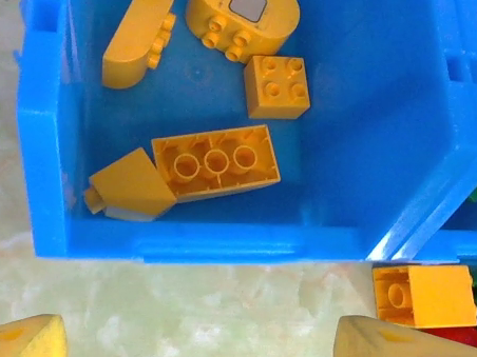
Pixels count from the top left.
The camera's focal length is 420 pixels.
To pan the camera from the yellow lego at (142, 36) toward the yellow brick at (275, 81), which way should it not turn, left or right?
Left

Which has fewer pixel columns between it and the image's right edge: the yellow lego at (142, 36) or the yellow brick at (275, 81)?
The yellow brick

